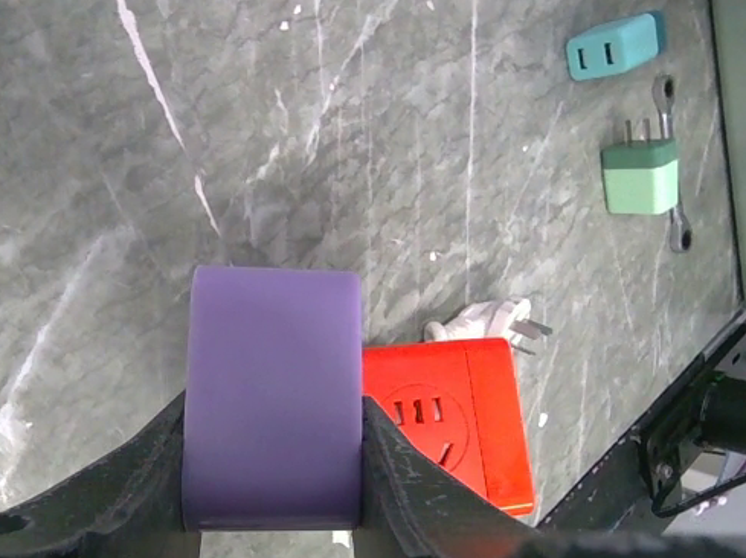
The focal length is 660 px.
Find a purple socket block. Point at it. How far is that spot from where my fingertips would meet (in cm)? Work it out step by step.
Where the fingertips would meet: at (284, 404), depth: about 14.9 cm
Purple socket block: at (273, 337), depth: about 12.3 cm
Forward = object depth - fingertip depth = 12.3 - 14.9 = -2.6 cm
Right of the fingertips: about -0.1 cm
Down from the fingertips: about -1.5 cm
Total distance = sqrt(forward^2 + right^2 + down^2) = sqrt((-2.6)^2 + (-0.1)^2 + (-1.5)^2) = 3.0 cm
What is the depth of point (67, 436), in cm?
26.4
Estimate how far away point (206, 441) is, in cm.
11.7
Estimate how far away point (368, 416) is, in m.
0.124
